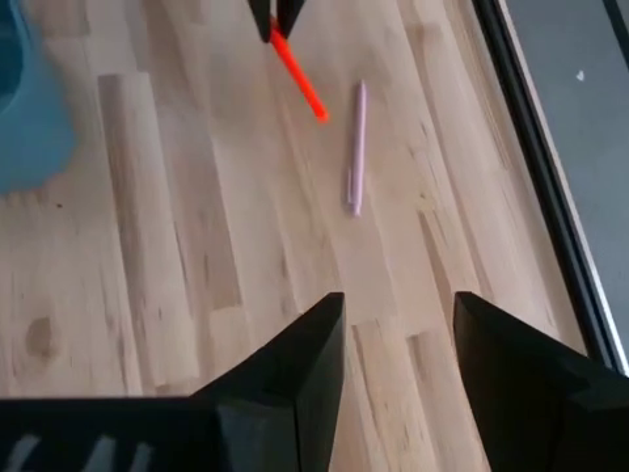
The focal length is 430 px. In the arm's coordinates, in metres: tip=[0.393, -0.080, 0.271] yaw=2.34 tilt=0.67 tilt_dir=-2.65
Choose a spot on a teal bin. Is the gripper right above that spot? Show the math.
Teal bin: pixel (3, 110)
Spot straight below the gripper: (308, 343)
Error right in the picture ≈ -0.199 m
Error up in the picture ≈ 0.128 m
Picture right, in the arm's axes = (cos(yaw), sin(yaw)) = (cos(2.34), sin(2.34)) = (-0.696, 0.718)
Picture up, in the arm's axes = (-sin(yaw), cos(yaw)) = (-0.718, -0.696)
Move = error right * picture right + error up * picture up = -0.199 * (-0.696, 0.718) + 0.128 * (-0.718, -0.696) = (0.047, -0.232) m
Goal = tip + move = (0.393, -0.080) + (0.047, -0.232) = (0.440, -0.312) m
Distance to move = sqrt(0.047^2 + (-0.232)^2) = 0.237 m
Lined up (within 0.02 m)? 0.237 >= 0.02, so no
